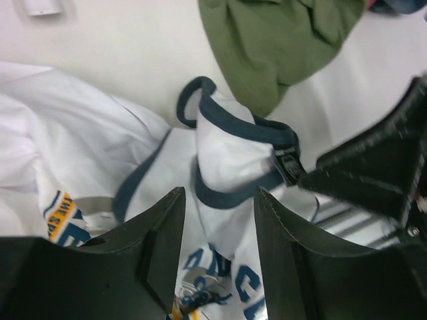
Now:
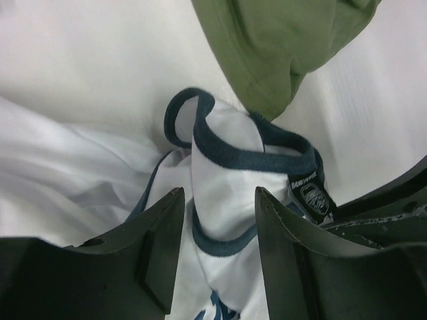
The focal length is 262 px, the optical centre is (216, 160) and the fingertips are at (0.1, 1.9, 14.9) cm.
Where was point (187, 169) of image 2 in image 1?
[193, 132]
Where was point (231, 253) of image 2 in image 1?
[226, 207]
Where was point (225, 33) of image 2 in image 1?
[227, 50]
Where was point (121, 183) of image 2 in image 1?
[139, 139]
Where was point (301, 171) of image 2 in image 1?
[282, 142]
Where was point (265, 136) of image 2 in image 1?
[256, 119]
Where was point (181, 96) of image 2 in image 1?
[191, 86]
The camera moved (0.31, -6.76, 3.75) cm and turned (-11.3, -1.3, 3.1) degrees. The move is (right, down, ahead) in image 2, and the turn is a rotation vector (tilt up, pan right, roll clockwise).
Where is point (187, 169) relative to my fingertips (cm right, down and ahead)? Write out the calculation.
Same point in image 1: (193, 132)
Lens distortion: small
Corrected for the turn = (193, 132) rotated by (11.3, 1.3, -3.1) degrees = (195, 79)
Shift in y = 79 − 169 = -90 px
Pixels from centre = 79 − 160 = -81 px
Depth = (focal length × move down − pixels from centre × move ahead) / shift = (262 × (-6.76) − (-81) × 3.75) / (-90) = (-1771.12 − (-303.75)) / (-90) = -1467.37 / (-90) = 16.3 cm
Right of the camera = (x − centre x) × depth / focal length = (187 − 216) × 16.3 / 262 = -1.8 cm
Down from the camera = (y − centre y) × depth / focal length = (169 − 160) × 16.3 / 262 = 0.6 cm
From the fingertips = (right, down, depth) − fingertips = (-1.8, 0.6, 16.3) − (0.1, 1.9, 14.9) = (-1.9, -1.3, 1.4) cm
Would the fingertips close on that exact spot? no
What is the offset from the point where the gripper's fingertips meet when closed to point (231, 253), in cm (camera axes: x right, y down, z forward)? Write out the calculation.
Same point in image 1: (226, 207)
Lens distortion: small
Corrected for the turn = (226, 207) rotated by (11.3, 1.3, -3.1) degrees = (233, 154)
Shift in y = 154 − 253 = -99 px
Pixels from centre = 154 − 160 = -6 px
Depth = (focal length × move down − pixels from centre × move ahead) / shift = (262 × (-6.76) − (-6) × 3.75) / (-99) = (-1771.12 − (-22.5)) / (-99) = -1748.62 / (-99) = 17.7 cm
Right of the camera = (x − centre x) × depth / focal length = (231 − 216) × 17.7 / 262 = 1.0 cm
Down from the camera = (y − centre y) × depth / focal length = (253 − 160) × 17.7 / 262 = 6.3 cm
From the fingertips = (right, down, depth) − fingertips = (1.0, 6.3, 17.7) − (0.1, 1.9, 14.9) = (0.9, 4.4, 2.8) cm
Would the fingertips close on that exact spot? no
